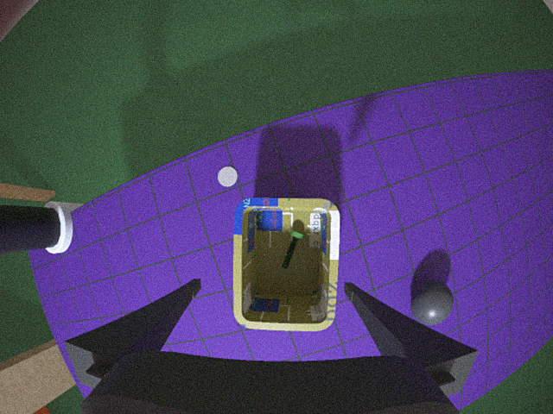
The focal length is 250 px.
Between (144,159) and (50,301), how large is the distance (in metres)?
1.10

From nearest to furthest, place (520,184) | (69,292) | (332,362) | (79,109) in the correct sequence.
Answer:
1. (332,362)
2. (520,184)
3. (69,292)
4. (79,109)

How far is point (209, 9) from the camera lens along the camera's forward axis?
1311mm

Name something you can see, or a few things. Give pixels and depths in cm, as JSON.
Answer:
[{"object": "bolt", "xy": [291, 247], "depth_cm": 28.4}, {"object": "bin", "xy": [264, 257], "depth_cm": 29.6}, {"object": "coin", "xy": [227, 176], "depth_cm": 30.5}, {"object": "ball", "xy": [431, 303], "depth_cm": 23.2}]

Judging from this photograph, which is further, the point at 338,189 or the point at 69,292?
the point at 69,292

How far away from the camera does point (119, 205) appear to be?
0.32 metres

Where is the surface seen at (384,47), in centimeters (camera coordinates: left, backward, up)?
(-66.0, -121.3, 97.0)

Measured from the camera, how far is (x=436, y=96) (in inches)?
11.55

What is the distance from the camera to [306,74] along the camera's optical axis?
4.049 ft

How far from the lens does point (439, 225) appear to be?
28.5 cm

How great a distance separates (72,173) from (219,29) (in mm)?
1381

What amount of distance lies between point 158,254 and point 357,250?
0.846 ft

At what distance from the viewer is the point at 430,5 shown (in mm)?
1208

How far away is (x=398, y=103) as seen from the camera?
29.7cm

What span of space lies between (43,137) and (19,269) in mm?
1188

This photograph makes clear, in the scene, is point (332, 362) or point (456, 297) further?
point (456, 297)

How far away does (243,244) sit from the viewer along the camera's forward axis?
0.22 metres

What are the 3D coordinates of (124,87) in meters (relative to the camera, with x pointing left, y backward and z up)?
(1.003, -1.318, 0.791)
